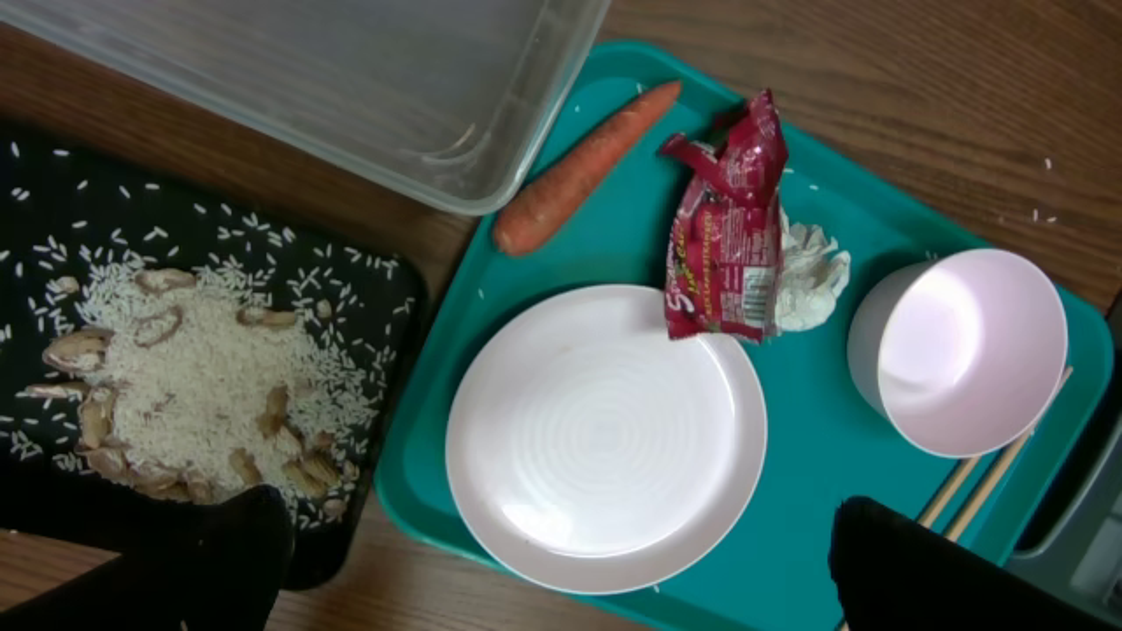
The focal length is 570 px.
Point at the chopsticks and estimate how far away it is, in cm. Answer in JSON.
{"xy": [1000, 474], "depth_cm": 38.3}
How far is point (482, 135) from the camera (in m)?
0.309
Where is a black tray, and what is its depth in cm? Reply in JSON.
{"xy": [51, 193], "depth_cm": 28.4}
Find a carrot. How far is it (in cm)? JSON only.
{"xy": [579, 167], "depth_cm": 29.4}
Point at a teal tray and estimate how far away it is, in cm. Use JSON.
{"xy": [791, 509], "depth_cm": 37.3}
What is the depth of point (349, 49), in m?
0.296
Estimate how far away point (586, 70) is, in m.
0.305
